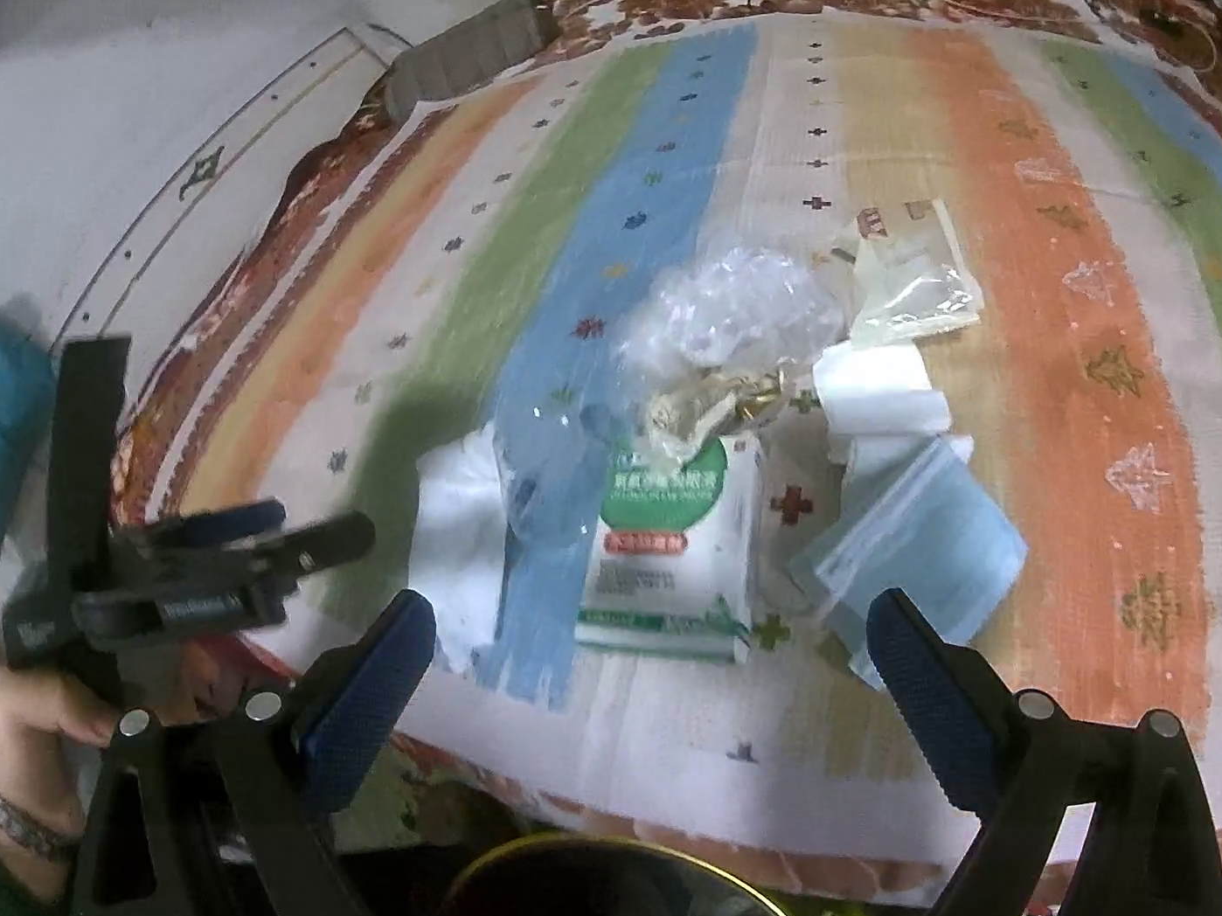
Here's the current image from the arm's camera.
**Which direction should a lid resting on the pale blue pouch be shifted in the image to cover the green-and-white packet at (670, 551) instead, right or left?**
left

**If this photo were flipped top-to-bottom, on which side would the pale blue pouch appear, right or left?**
right

